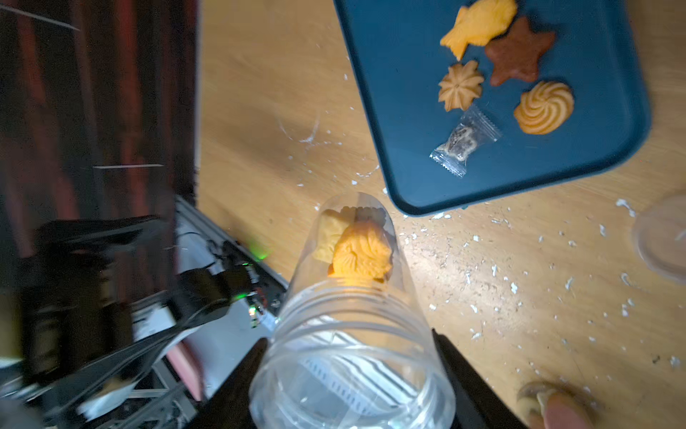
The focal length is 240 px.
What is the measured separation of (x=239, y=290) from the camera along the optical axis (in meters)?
0.46

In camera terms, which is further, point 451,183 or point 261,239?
point 261,239

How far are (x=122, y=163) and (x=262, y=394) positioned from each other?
0.66 meters

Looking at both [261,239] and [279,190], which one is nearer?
[279,190]

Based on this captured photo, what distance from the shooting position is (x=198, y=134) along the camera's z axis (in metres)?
0.54

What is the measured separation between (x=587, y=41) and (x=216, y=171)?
58.5 cm

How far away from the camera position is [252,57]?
0.40m

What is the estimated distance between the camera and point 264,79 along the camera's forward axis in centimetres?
39.8

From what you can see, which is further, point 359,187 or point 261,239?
point 261,239

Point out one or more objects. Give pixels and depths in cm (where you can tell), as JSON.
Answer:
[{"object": "orange fish-shaped cookie", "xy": [361, 256]}, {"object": "yellow fish cookie", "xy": [479, 25], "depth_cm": 21.9}, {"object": "clear jar", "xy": [352, 315]}, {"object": "tan flower biscuit", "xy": [461, 85], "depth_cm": 24.0}, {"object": "blue tray", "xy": [401, 112], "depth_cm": 28.4}, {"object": "clear crinkled packet", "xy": [463, 143]}]

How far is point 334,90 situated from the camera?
331 mm

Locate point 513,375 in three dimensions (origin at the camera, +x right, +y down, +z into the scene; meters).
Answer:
(0.191, 0.174, 0.275)

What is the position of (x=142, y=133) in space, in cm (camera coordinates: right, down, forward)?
(-44.5, -16.0, 52.1)

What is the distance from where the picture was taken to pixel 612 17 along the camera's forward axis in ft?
0.60

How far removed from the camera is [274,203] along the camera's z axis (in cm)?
44.1

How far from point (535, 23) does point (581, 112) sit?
3.23 inches

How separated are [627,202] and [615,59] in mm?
108

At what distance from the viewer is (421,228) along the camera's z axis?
0.989ft
